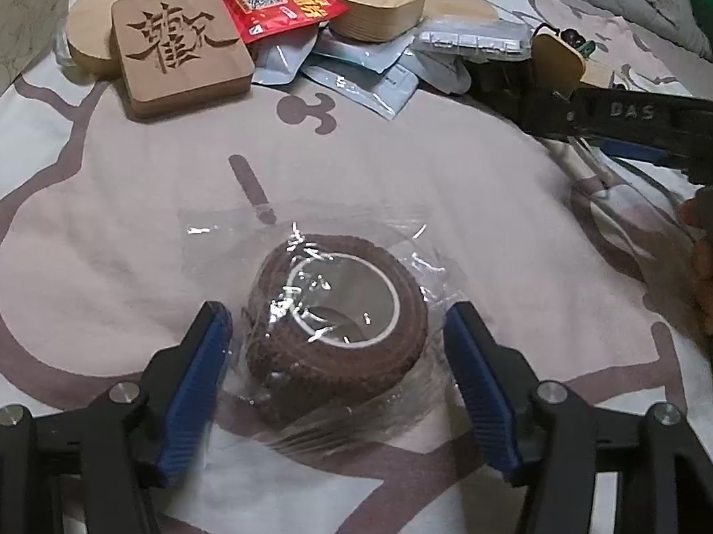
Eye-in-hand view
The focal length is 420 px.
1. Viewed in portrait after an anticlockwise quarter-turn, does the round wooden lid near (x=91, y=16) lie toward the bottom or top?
bottom
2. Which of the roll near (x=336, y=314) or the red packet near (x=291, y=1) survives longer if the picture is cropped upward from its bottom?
the red packet
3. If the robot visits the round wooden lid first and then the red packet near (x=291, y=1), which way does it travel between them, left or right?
right
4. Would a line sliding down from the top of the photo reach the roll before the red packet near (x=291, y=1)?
no
